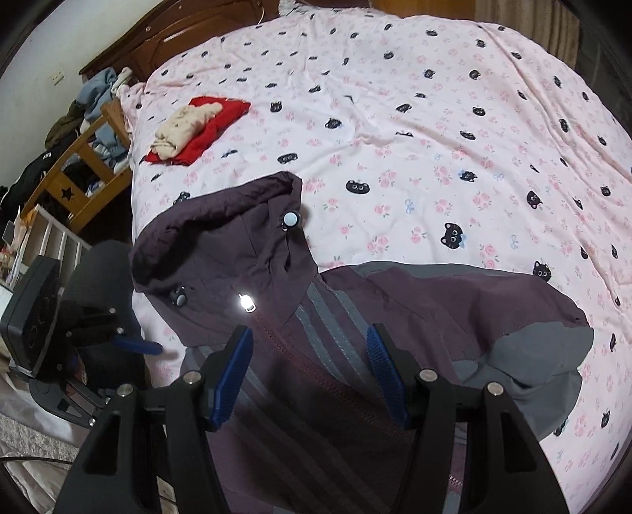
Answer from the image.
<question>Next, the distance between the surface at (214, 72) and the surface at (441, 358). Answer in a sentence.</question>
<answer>The estimated distance from the surface at (441, 358) to the surface at (214, 72) is 41.6 inches.</answer>
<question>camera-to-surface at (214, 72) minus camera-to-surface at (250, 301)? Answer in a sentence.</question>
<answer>The depth of the surface at (214, 72) minus the depth of the surface at (250, 301) comes out to 17.1 inches.</answer>
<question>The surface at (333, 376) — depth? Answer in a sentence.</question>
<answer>As far as I can tell, the surface at (333, 376) is 6.4 inches from the camera.</answer>
